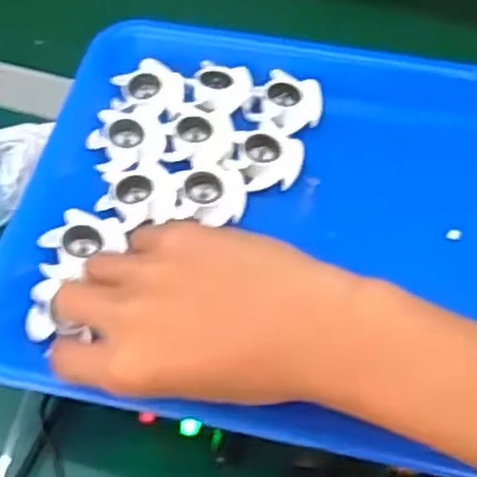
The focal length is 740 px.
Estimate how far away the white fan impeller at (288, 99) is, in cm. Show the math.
Edge pixels: (252, 94), (322, 115)
True size ≈ 4.5 cm
Size in pixels = √((322 - 252)² + (115 - 94)²) = 73 px
Distance from the camera = focal length · true size / size in pixels = 740 · 4.5 / 73 = 45.6 cm
